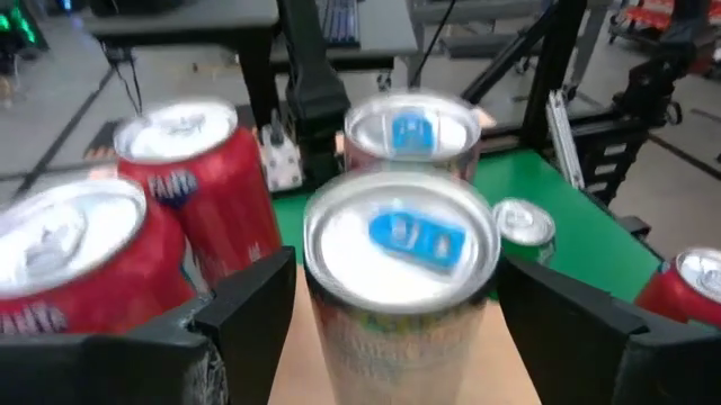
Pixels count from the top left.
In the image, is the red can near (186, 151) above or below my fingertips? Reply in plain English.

The red can near (186, 151) appears above the fingertips in the image.

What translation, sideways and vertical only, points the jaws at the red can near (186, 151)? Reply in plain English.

Just 8.6 centimeters left and 2.4 centimeters up.

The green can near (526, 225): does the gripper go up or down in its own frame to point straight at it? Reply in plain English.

Shift down.

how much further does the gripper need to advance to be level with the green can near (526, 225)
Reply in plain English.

Roughly 19.6 centimeters ahead of the tips.

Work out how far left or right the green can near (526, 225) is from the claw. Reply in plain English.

About 13.1 centimeters right.

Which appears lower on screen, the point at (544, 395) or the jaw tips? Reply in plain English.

The point at (544, 395) is lower in the picture.

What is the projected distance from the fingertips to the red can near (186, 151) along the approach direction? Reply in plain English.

5.7 centimeters or so.

